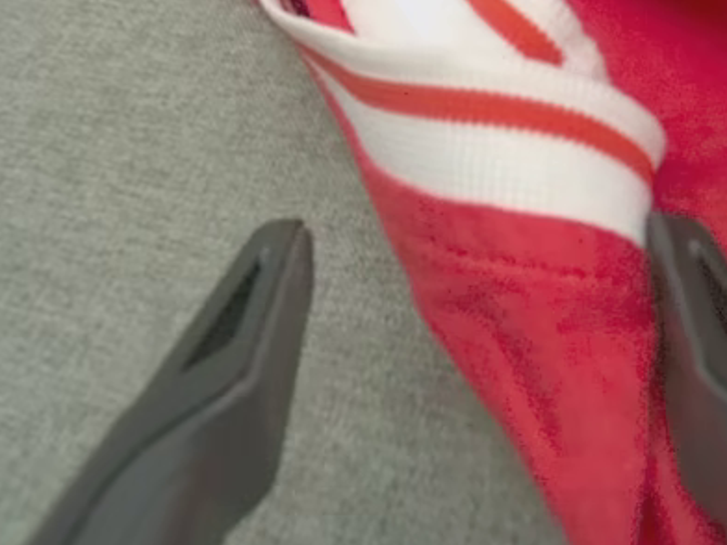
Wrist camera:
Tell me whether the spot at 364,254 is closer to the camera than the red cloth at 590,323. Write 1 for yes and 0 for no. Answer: 0
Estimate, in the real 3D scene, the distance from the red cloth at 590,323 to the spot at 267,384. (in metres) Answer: 0.035 m
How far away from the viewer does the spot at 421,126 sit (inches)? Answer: 4.3 in
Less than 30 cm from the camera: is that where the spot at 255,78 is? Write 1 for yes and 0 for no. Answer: 1
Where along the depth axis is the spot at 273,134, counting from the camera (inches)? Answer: 5.9 in
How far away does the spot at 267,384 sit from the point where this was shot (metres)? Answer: 0.092 m
